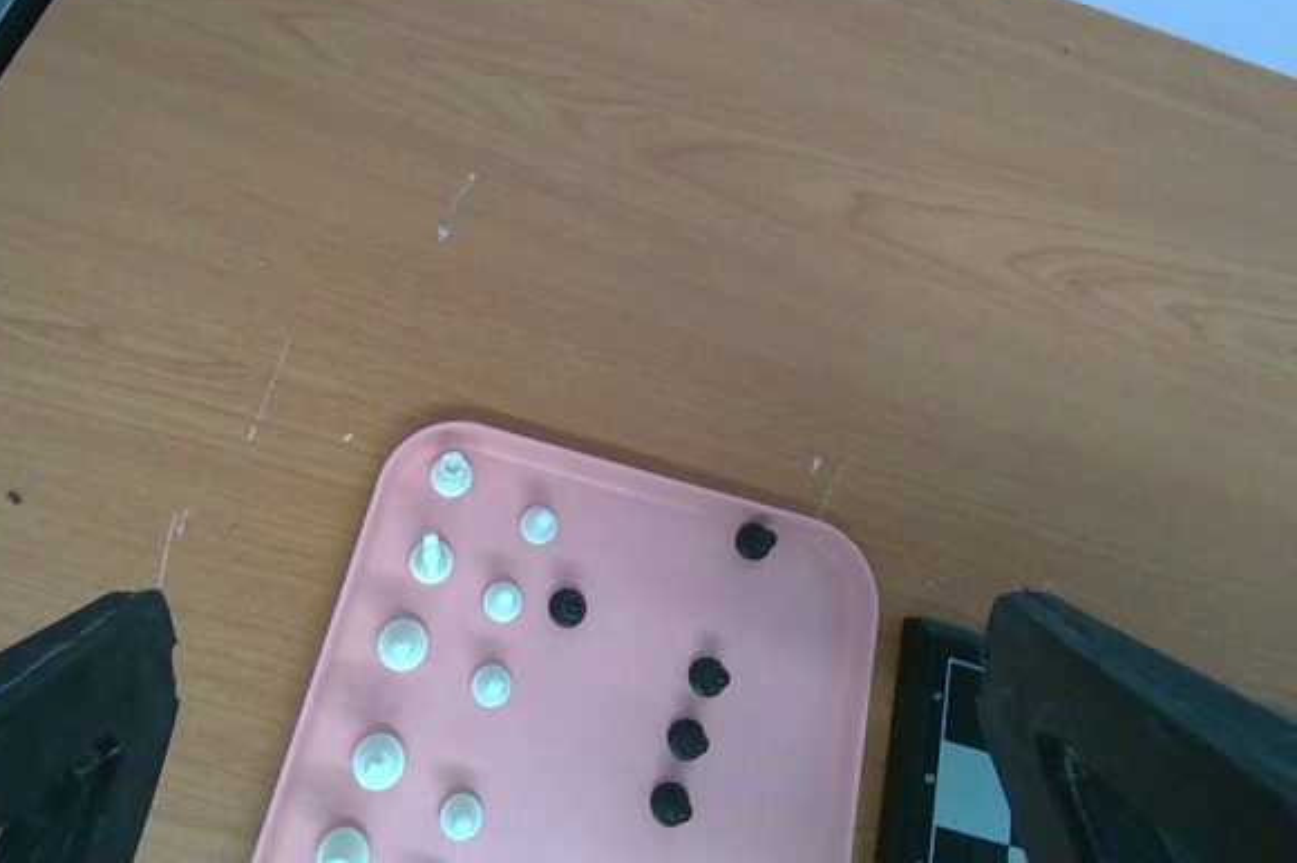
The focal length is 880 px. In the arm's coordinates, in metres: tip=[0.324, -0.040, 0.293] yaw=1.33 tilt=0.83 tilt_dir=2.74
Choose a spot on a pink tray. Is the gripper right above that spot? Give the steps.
Pink tray: at (564, 763)
Where the gripper would land: (460, 669)
Gap right in the image ≈ 0.042 m
Gap up in the image ≈ -0.034 m
Image right, in the arm's axes = (cos(yaw), sin(yaw)) = (cos(1.33), sin(1.33)) = (0.238, 0.971)
Image up, in the arm's axes = (-sin(yaw), cos(yaw)) = (-0.971, 0.238)
Move = gap right × image right + gap up × image up = 0.042 × (0.238, 0.971) + (-0.034) × (-0.971, 0.238) = (0.043, 0.033) m
Goal = tip + move = (0.324, -0.040) + (0.043, 0.033) = (0.367, -0.007) m
Length of the move = √(0.043² + 0.033²) = 0.054 m
Lined up (within 0.02 m)? 0.054 ≥ 0.02, so no
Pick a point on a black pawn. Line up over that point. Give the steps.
Black pawn: at (674, 812)
Where the gripper would land: (460, 669)
Gap right in the image ≈ 0.083 m
Gap up in the image ≈ -0.051 m
Image right, in the arm's axes = (cos(yaw), sin(yaw)) = (cos(1.33), sin(1.33)) = (0.238, 0.971)
Image up, in the arm's axes = (-sin(yaw), cos(yaw)) = (-0.971, 0.238)
Move = gap right × image right + gap up × image up = 0.083 × (0.238, 0.971) + (-0.051) × (-0.971, 0.238) = (0.069, 0.068) m
Goal = tip + move = (0.324, -0.040) + (0.069, 0.068) = (0.393, 0.028) m
Length of the move = √(0.069² + 0.068²) = 0.097 m
Lined up to begin with (within 0.02 m)? 0.097 ≥ 0.02, so no
